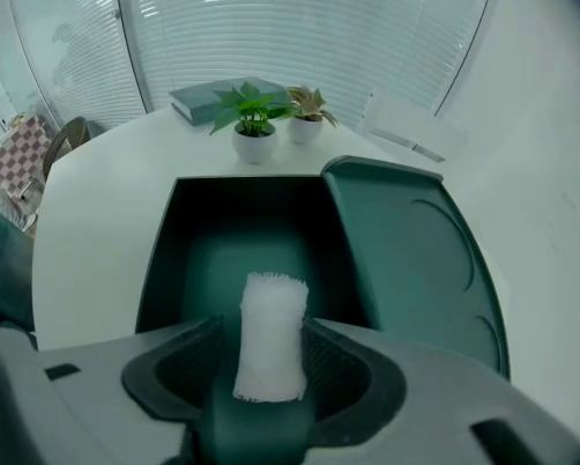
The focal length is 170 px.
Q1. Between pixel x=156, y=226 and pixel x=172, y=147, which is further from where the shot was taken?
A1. pixel x=172, y=147

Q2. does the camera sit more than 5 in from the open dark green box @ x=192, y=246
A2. yes

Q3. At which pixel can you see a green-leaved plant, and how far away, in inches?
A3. x=250, y=117, 7.0 in

